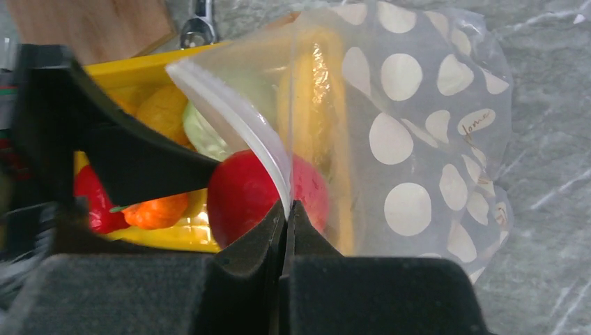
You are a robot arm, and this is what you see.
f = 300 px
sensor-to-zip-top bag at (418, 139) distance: 28 cm
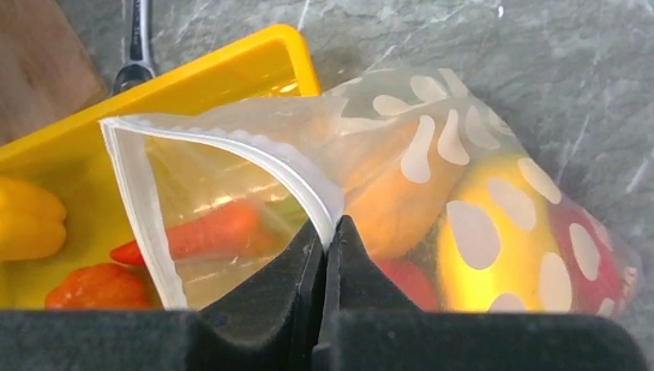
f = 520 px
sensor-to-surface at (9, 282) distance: 50 cm
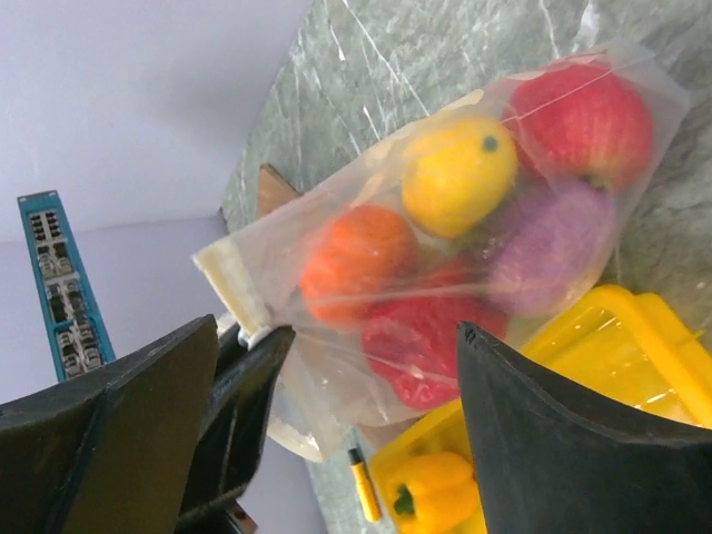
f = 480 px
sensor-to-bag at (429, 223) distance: 22 cm
